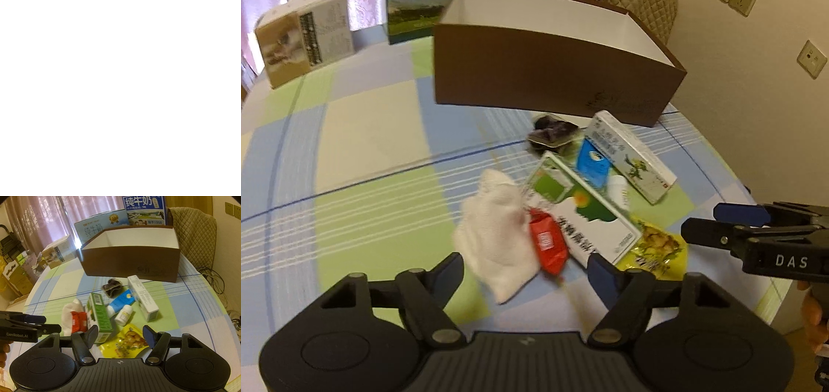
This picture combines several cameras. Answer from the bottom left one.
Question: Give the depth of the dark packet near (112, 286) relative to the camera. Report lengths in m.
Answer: 0.307 meters.

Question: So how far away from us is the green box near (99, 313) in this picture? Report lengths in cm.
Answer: 23.7 centimeters.

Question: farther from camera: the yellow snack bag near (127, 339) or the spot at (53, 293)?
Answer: The spot at (53, 293).

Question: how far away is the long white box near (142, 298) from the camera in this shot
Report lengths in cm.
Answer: 25.6 centimeters.

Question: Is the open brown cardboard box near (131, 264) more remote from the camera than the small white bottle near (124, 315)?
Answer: Yep.

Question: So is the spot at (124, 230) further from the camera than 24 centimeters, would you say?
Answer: Yep.

